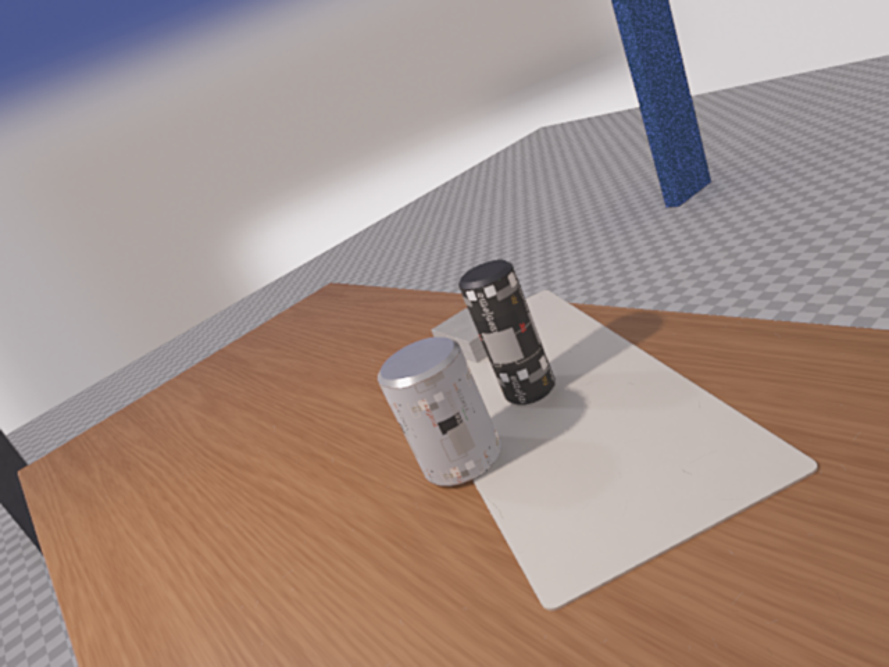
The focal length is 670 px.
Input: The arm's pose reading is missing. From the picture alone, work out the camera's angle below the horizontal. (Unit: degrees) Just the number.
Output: 22
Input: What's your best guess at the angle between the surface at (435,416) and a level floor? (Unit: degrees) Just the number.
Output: 90
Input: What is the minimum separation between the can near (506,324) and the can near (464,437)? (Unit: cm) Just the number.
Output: 4
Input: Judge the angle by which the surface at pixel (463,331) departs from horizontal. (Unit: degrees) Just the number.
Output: 1
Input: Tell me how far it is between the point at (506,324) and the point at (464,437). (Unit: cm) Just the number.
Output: 11
